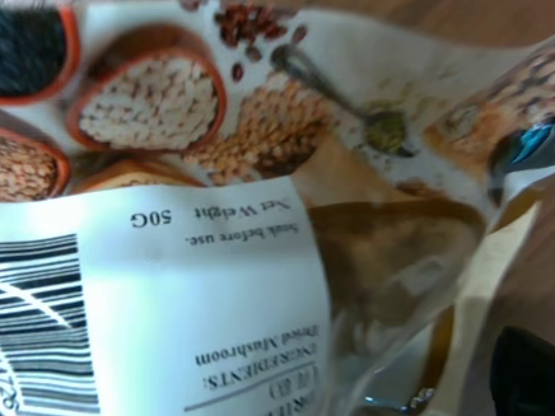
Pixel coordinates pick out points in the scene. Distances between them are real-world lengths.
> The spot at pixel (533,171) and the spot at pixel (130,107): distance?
Close to 10.6 cm.
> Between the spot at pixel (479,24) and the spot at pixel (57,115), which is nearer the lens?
The spot at pixel (57,115) is closer to the camera.
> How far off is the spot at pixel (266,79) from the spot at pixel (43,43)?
4.5 cm
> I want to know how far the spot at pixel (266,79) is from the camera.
Maybe 9.0 cm.
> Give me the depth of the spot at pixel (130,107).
I'd estimate 8.2 cm.
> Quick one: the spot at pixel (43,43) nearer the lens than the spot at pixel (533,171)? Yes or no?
yes
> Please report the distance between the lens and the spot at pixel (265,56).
Close to 8.9 cm.
